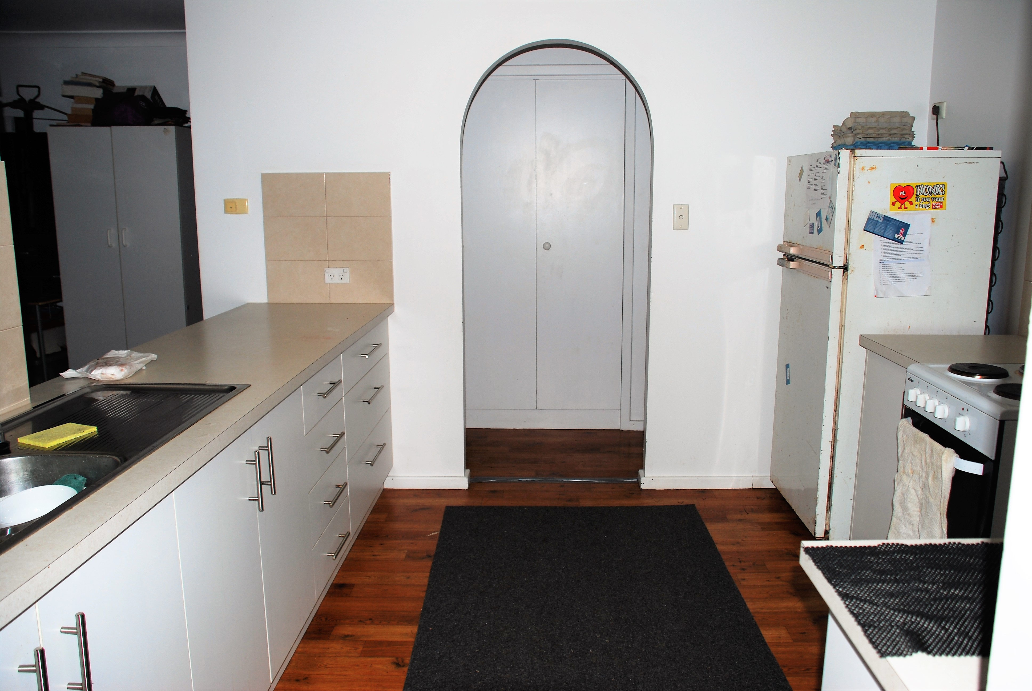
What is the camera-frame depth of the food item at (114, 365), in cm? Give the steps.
Edges: (61, 374), (156, 356)
Actual size parallel to the image plane: about 29.1 cm
Size in the image = sqrt((156 - 61)^2 + (374 - 356)^2) = 97 px
Focal length: about 860 px
Depth = focal length * actual size / size in the image = 860 * 29.1 / 97 = 258.0 cm
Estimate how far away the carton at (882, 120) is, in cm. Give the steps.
Edges: (844, 119), (914, 118)
Actual size parallel to the image plane: about 27.8 cm
Size in the image = sqrt((914 - 844)^2 + (119 - 118)^2) = 70 px
Depth = focal length * actual size / size in the image = 860 * 27.8 / 70 = 341.5 cm
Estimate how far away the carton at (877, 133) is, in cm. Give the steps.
Edges: (831, 135), (912, 131)
Actual size parallel to the image plane: about 32.7 cm
Size in the image = sqrt((912 - 831)^2 + (135 - 131)^2) = 81 px
Depth = focal length * actual size / size in the image = 860 * 32.7 / 81 = 347.2 cm
